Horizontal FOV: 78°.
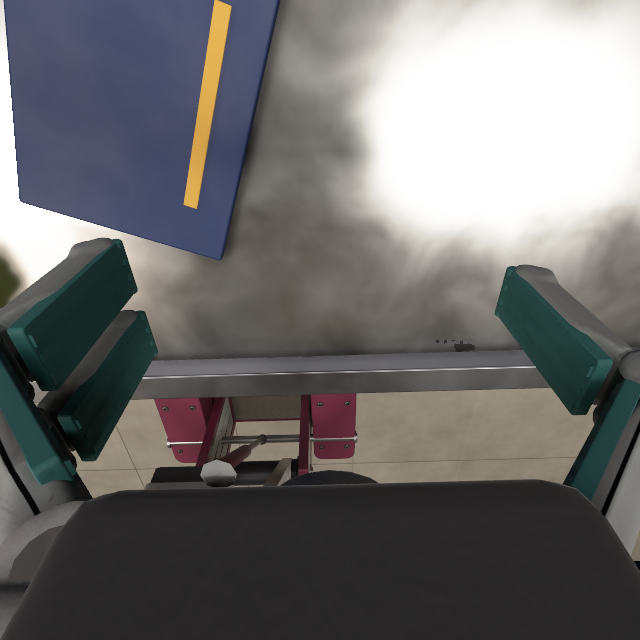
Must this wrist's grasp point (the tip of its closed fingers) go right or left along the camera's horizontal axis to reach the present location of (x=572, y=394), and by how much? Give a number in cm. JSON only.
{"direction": "right", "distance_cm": 6.2}

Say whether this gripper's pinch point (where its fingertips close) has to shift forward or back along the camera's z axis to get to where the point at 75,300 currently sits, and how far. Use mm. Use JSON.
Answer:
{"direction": "back", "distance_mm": 36}

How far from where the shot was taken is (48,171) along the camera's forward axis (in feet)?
0.73

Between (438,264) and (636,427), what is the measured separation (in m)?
0.20

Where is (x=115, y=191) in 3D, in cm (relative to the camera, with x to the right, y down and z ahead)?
(-11.8, -7.4, 22.8)

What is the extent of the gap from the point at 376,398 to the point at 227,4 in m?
1.50

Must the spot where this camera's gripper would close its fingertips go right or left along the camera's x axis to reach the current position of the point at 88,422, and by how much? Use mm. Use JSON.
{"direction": "left", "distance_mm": 61}

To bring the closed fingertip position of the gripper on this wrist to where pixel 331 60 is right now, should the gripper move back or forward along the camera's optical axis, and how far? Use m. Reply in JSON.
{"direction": "forward", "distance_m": 0.068}

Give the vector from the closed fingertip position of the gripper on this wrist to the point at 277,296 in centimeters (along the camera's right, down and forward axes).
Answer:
(-3.0, -0.8, 14.5)

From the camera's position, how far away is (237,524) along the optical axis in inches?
0.83

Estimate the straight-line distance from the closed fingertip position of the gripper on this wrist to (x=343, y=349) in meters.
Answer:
0.18

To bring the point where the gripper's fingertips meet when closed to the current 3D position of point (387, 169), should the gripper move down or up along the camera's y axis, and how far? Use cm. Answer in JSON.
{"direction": "up", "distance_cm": 8.0}

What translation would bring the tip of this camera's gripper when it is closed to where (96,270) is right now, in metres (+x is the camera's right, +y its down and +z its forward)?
(-0.061, -0.005, -0.026)

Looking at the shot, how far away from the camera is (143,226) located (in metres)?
0.24

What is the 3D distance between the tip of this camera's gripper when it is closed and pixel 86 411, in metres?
0.07

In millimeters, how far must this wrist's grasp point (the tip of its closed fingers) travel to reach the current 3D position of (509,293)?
61

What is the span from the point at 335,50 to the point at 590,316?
17.7 cm

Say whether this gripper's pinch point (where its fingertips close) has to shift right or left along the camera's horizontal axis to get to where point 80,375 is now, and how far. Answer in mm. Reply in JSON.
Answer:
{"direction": "left", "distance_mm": 65}

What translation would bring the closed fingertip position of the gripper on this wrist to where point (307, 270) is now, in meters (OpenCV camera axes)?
(-0.009, -0.025, 0.134)

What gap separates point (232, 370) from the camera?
0.29m
